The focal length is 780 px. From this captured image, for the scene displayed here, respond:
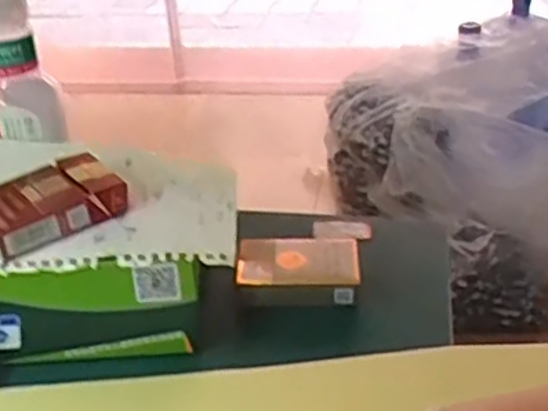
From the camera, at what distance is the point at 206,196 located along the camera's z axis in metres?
0.535

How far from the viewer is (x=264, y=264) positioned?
0.562 m

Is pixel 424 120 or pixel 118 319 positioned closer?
pixel 118 319

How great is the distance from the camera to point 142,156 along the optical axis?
56.8 cm

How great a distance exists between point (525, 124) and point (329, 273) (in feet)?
3.996

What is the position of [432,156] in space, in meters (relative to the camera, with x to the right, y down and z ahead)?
(0.323, -0.100, 1.573)

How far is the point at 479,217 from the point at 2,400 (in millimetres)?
1190

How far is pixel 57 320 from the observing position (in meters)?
0.499

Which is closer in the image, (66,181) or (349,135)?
(66,181)

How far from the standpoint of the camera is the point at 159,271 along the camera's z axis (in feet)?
1.580

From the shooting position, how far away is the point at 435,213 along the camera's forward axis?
5.266 ft

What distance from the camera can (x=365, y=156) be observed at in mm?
1630

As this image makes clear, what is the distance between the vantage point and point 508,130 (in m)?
1.628

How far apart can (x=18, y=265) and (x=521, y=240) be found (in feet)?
4.078

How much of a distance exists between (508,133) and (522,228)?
213 mm

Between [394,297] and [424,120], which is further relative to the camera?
[424,120]

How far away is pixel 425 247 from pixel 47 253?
0.308 metres

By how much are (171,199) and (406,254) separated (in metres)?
0.209

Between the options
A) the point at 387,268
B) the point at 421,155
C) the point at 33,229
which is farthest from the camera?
the point at 421,155

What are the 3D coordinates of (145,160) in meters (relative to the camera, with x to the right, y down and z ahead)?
(-0.094, -0.033, 0.567)

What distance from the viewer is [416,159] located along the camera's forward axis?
5.105ft

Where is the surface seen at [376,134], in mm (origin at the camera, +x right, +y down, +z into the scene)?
(215, -150, 1632)

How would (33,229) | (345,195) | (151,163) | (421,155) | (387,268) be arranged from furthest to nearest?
(345,195) > (421,155) > (387,268) > (151,163) > (33,229)
